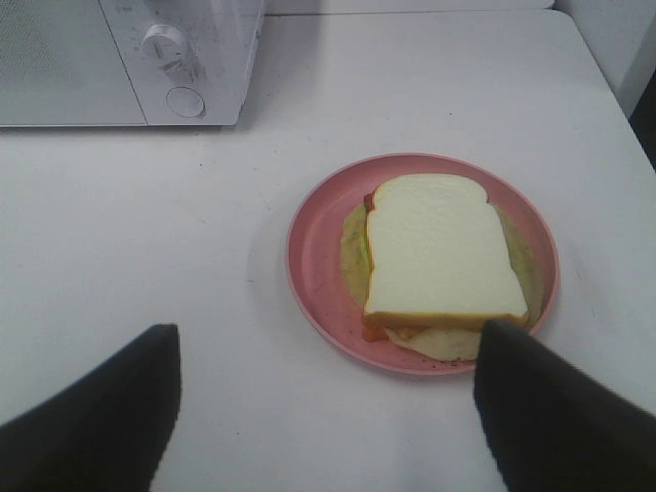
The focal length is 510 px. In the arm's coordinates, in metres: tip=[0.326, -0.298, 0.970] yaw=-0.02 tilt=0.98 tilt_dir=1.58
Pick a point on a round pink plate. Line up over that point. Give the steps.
Round pink plate: at (313, 256)
Where the gripper would land: below the image
Gap right in the image: about -0.016 m
Gap up in the image: about 0.180 m
Image right, in the arm's axes = (cos(yaw), sin(yaw)) = (cos(-0.02), sin(-0.02)) = (1.000, -0.020)
Image up, in the arm's axes = (-sin(yaw), cos(yaw)) = (0.020, 1.000)
Move = gap right * image right + gap up * image up = -0.016 * (1.000, -0.020) + 0.180 * (0.020, 1.000) = (-0.012, 0.180) m
New position = tip + move = (0.326, -0.298) + (-0.012, 0.180) = (0.314, -0.118) m
Length of the move = sqrt((-0.012)^2 + 0.180^2) = 0.180 m
Lined up already (within 0.02 m)? 0.180 >= 0.02, so no
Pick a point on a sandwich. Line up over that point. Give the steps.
Sandwich: at (444, 250)
Where the gripper would land: below the image
Gap right in the image: about 0.081 m
Gap up in the image: about 0.153 m
Image right, in the arm's axes = (cos(yaw), sin(yaw)) = (cos(-0.02), sin(-0.02)) = (1.000, -0.020)
Image up, in the arm's axes = (-sin(yaw), cos(yaw)) = (0.020, 1.000)
Move = gap right * image right + gap up * image up = 0.081 * (1.000, -0.020) + 0.153 * (0.020, 1.000) = (0.084, 0.151) m
New position = tip + move = (0.326, -0.298) + (0.084, 0.151) = (0.410, -0.147) m
Length of the move = sqrt(0.084^2 + 0.151^2) = 0.173 m
Lined up already (within 0.02 m)? 0.173 >= 0.02, so no
